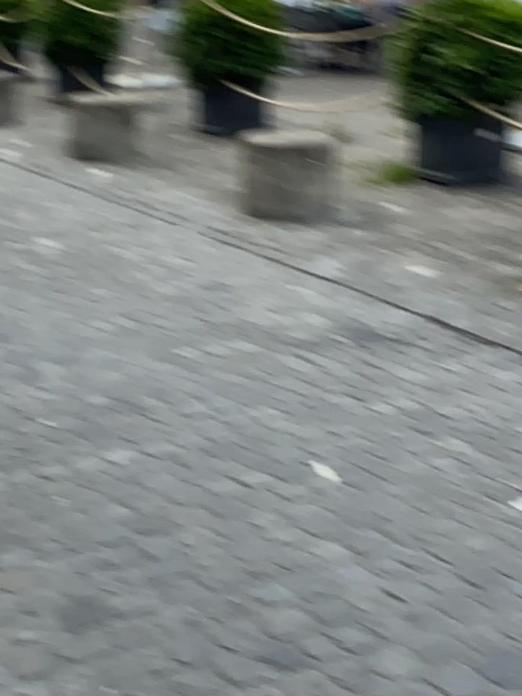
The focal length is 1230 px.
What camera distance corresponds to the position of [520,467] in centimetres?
337

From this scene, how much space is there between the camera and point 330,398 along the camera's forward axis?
382 cm

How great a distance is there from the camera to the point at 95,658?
7.81 feet

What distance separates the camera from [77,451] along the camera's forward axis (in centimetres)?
336

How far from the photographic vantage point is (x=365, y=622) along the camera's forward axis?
2.53 metres

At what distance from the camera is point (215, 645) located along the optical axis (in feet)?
7.98

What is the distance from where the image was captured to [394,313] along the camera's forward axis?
4.90 meters

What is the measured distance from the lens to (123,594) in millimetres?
2615

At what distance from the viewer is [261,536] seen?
9.48 ft

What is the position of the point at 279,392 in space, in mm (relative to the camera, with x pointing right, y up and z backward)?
(54, -139, -3853)
